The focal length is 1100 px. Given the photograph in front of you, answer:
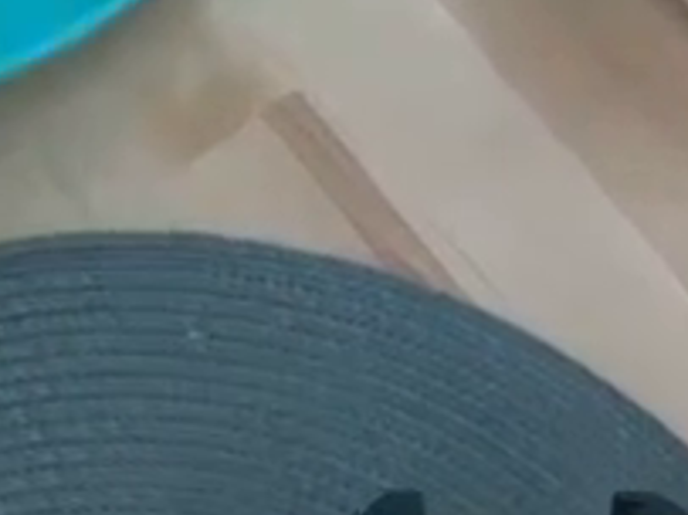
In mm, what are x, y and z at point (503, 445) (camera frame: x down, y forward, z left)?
(44, 255, -38)

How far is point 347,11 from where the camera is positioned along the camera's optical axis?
298 mm

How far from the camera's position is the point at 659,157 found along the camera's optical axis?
0.277m

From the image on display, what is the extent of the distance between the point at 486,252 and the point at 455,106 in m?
0.040

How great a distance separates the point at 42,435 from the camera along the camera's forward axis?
265mm

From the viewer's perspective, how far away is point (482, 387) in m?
0.260

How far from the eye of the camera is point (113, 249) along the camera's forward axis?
28.0 centimetres

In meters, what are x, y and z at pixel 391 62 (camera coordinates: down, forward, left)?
(-0.050, 0.292, -0.013)

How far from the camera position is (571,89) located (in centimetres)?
28.6

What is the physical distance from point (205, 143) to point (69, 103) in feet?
0.123

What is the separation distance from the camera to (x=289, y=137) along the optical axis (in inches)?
11.32

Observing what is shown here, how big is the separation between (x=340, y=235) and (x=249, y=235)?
0.075ft

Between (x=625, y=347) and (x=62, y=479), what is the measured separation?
0.137 meters

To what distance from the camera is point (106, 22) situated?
0.966 ft

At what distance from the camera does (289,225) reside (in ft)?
0.916

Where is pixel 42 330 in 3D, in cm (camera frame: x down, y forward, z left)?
(1.8, 27.4, 7.2)

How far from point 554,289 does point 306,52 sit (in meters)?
0.090

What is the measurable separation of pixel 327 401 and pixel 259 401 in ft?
0.053
